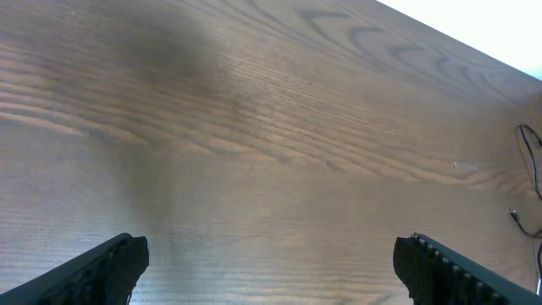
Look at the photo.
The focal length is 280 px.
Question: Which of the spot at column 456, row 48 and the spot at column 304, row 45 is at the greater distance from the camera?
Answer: The spot at column 456, row 48.

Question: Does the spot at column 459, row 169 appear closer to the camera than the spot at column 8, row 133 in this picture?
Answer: No.

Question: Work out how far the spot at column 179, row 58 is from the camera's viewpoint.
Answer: 34.1 cm.

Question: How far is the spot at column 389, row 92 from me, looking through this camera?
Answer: 50.1 cm.

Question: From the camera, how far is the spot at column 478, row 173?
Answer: 57.7 cm.

